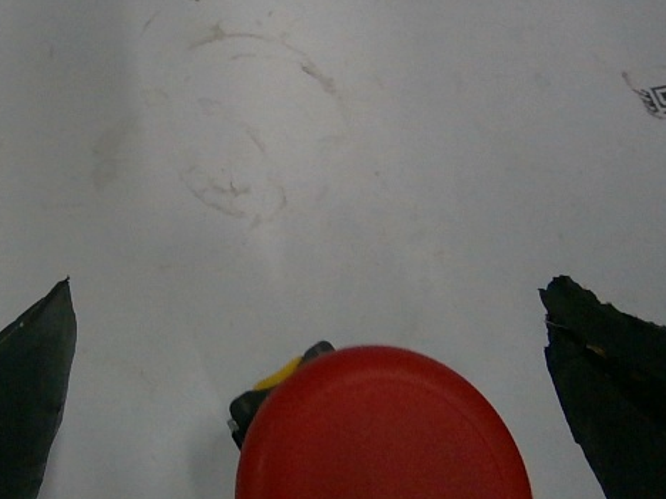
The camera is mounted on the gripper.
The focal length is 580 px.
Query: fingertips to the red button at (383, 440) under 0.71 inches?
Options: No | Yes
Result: No
